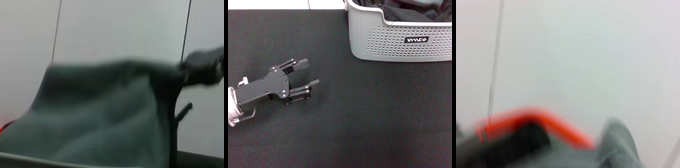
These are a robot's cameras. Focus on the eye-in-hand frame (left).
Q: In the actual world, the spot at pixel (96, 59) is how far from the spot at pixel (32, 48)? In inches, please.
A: 5.3
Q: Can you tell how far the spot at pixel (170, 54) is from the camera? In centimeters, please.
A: 93.2
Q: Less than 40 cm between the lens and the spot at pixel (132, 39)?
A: nope
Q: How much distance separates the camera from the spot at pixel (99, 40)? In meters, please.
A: 0.750
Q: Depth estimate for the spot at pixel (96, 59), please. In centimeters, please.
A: 74.6
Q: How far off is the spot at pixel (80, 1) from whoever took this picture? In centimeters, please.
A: 70.8
